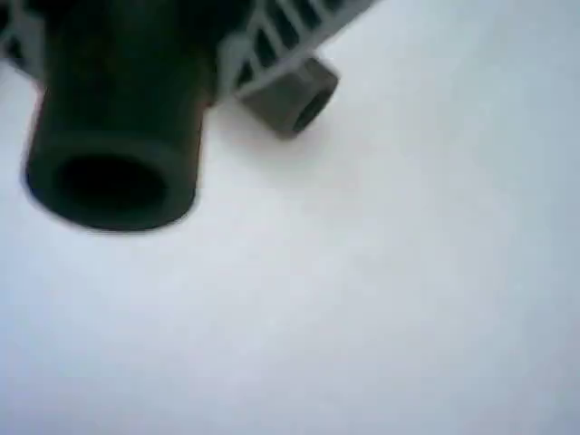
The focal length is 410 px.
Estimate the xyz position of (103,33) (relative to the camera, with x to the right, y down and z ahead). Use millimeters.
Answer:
(-27, -25, 57)

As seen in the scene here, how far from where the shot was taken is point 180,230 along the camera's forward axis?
0.681 ft

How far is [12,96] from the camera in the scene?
18.3 cm

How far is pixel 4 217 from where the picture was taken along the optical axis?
0.201 m

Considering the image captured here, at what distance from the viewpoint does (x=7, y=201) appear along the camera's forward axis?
0.199 m

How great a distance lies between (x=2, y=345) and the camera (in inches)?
8.81

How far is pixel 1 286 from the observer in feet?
0.699

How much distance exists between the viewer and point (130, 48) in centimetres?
5.7

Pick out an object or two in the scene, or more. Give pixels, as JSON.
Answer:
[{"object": "black tubular sleeve", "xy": [114, 154]}]

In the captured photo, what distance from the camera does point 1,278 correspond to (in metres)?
0.212
